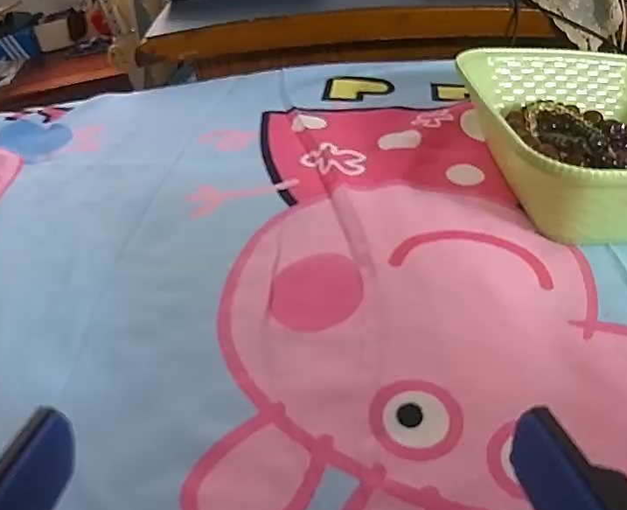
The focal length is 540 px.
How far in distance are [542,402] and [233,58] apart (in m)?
0.437

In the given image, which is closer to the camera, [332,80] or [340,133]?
[340,133]

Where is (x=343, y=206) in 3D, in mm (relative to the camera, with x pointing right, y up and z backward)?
(16, 26, -288)

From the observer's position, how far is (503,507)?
0.156 meters

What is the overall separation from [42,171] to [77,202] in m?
0.068

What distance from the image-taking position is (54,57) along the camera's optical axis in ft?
5.417

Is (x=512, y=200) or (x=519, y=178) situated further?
(x=512, y=200)

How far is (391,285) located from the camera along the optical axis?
24.1 centimetres

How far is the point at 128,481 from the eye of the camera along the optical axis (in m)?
0.173

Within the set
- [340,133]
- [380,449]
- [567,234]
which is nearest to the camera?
[380,449]

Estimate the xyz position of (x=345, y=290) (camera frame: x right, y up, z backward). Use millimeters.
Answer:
(15, -16, -241)

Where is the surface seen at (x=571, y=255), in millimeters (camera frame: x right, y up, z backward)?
(129, 0, -247)

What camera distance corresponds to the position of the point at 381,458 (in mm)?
176

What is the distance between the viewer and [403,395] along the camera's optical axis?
196 mm

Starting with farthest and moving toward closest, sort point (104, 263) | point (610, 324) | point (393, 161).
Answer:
point (393, 161) > point (104, 263) > point (610, 324)

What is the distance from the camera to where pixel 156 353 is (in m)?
0.219

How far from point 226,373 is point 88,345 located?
6.7 cm

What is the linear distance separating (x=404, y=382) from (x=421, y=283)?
2.19 inches

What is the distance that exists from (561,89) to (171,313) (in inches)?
11.84

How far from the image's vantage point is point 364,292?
239mm

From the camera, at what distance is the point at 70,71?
1514mm

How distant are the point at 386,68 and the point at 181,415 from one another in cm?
36.5

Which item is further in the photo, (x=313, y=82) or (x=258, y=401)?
(x=313, y=82)
